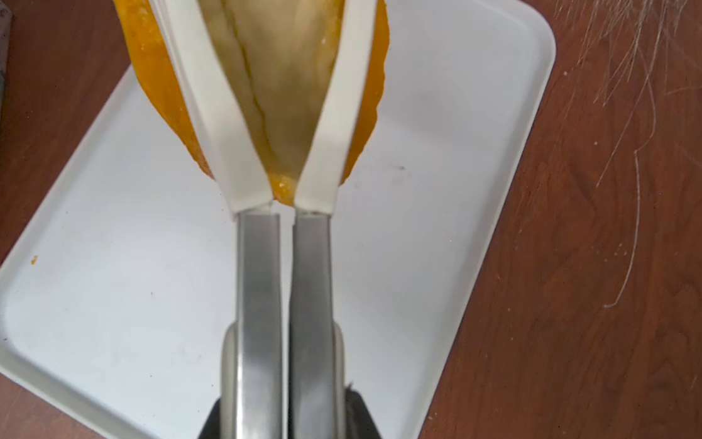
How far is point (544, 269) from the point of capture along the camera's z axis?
0.321 metres

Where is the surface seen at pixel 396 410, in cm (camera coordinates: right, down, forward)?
(2.6, 11.0, 28.3)

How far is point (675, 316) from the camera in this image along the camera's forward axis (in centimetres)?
33.8

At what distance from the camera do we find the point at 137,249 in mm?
257

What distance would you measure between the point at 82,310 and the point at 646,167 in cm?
40.8

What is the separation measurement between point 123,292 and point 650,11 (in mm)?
454

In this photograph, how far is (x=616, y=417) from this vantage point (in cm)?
31.8

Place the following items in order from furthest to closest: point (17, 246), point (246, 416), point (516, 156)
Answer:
point (516, 156)
point (17, 246)
point (246, 416)

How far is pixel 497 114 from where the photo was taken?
327 millimetres

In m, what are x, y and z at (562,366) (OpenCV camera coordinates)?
(0.136, 0.089, 0.314)

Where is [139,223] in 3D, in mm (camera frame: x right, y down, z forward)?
(-137, 2, 259)

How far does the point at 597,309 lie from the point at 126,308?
31.5 cm

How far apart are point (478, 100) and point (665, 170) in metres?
0.151

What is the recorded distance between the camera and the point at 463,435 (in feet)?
0.961

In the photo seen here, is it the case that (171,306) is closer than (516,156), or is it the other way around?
(171,306)

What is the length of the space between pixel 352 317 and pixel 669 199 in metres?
0.254

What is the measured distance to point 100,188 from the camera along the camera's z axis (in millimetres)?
256

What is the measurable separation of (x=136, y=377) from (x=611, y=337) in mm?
313

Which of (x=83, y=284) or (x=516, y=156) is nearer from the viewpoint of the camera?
(x=83, y=284)

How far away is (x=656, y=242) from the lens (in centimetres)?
34.4

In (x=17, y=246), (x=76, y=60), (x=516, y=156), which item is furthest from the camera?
(x=516, y=156)

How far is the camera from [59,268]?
245mm
